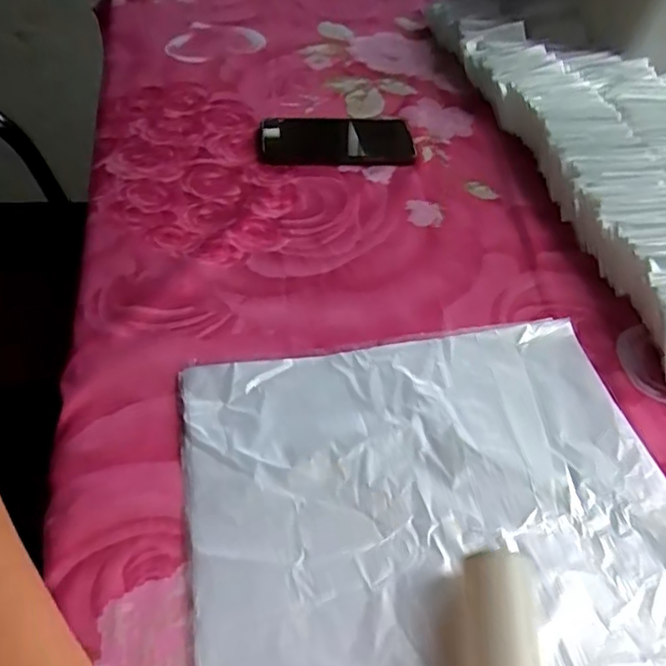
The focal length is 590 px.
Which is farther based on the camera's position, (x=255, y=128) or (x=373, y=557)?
(x=255, y=128)

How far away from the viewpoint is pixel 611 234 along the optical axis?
0.505 m

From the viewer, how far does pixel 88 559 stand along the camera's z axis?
1.114 ft

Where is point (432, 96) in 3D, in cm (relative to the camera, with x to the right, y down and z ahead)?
(11.7, -27.7, 68.0)

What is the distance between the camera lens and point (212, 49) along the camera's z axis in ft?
2.312

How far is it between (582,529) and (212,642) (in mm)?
230

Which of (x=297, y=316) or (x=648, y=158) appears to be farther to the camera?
(x=648, y=158)

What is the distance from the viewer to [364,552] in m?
0.351

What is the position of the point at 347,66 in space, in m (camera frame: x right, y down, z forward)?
(0.018, -0.327, 0.712)

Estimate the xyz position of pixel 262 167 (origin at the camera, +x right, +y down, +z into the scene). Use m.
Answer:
(-0.071, -0.166, 0.583)

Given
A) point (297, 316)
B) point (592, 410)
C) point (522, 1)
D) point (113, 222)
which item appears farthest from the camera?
point (522, 1)

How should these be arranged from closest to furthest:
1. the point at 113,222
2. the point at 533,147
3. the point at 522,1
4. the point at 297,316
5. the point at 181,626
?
the point at 181,626 < the point at 297,316 < the point at 113,222 < the point at 533,147 < the point at 522,1

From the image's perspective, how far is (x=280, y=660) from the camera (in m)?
0.310

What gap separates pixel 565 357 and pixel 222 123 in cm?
42.2

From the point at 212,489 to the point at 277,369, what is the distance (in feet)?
0.335

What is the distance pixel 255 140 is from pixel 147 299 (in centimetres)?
22.9

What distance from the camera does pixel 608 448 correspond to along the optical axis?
1.316 ft

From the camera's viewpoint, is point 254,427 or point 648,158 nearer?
point 254,427

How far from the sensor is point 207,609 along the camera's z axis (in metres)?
0.324

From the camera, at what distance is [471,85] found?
2.326 ft

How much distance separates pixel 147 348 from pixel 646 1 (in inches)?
26.46

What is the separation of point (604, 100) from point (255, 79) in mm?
379

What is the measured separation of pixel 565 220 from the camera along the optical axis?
564 millimetres
